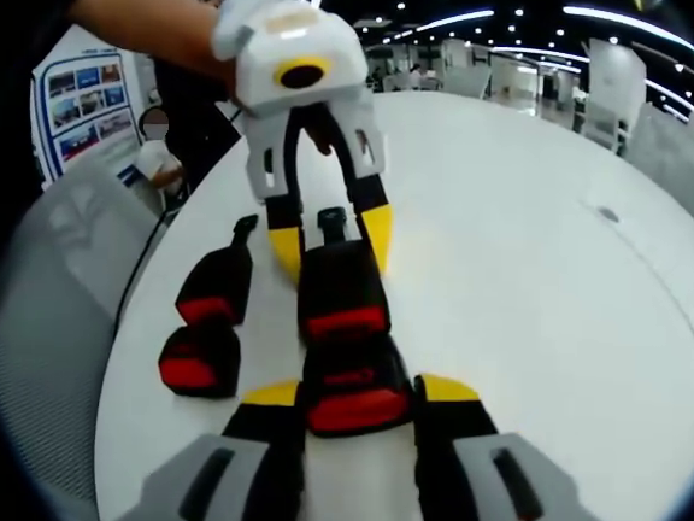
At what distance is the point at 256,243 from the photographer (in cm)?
24.6

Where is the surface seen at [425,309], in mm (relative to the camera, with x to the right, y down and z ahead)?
(51, 32, 158)

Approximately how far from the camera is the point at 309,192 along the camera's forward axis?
1.033 ft

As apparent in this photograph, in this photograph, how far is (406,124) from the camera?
55.1 cm

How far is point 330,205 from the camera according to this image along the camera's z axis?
278mm

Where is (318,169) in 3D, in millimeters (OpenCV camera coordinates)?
(-44, -141, 376)

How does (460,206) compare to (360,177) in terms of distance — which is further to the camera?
(460,206)

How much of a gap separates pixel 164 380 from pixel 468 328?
7.58 inches

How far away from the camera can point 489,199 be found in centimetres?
25.0

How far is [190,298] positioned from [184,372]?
0.182ft

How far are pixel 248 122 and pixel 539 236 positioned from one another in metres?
0.261

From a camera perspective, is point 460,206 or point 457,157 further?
point 457,157

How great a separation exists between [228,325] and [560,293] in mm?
245

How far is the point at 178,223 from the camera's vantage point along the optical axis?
329mm

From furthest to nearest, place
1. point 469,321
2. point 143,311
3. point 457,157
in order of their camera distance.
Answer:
1. point 457,157
2. point 143,311
3. point 469,321

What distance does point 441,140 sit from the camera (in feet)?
1.411

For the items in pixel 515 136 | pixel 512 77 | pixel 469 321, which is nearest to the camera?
pixel 469 321

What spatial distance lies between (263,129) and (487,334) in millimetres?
190

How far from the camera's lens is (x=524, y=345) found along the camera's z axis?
0.404ft

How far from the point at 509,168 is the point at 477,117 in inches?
17.46

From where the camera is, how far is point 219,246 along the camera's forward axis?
254 mm

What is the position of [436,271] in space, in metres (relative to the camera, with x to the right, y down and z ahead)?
(0.067, 0.008, 0.181)

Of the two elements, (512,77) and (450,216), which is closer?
(450,216)
